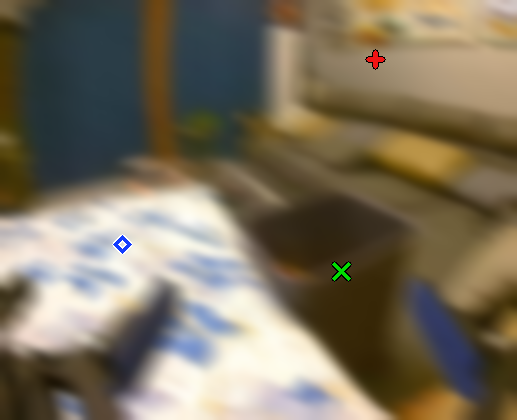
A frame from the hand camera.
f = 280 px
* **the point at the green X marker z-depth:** 0.31 m.
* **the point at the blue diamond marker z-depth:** 0.50 m.
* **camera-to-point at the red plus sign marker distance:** 2.17 m.
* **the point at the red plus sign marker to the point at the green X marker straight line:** 2.55 m.
